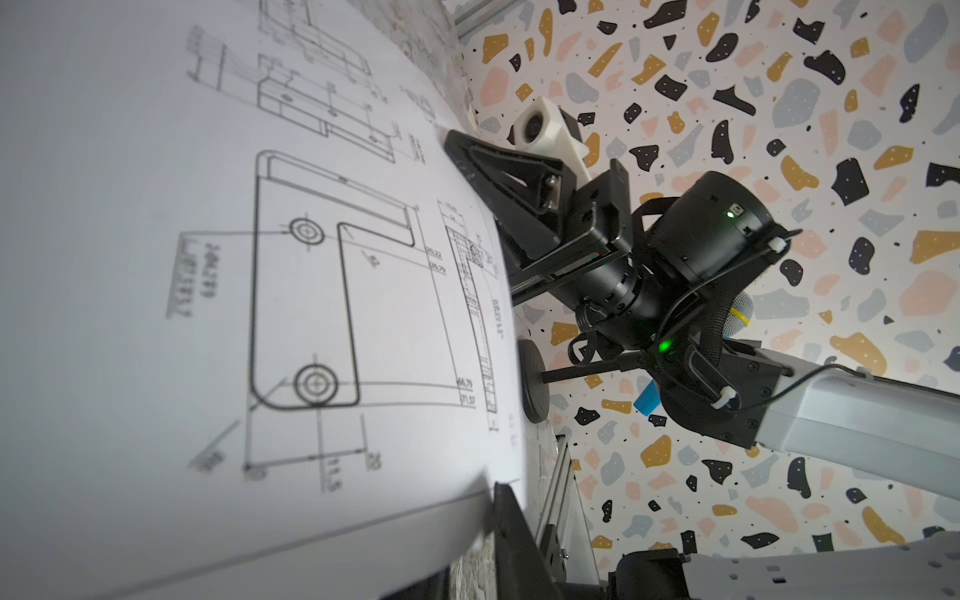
> How long is a straight line from the fingertips to the drawing sheet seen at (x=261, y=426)?
[1] 13 cm [2] 26 cm [3] 6 cm
[3] 6 cm
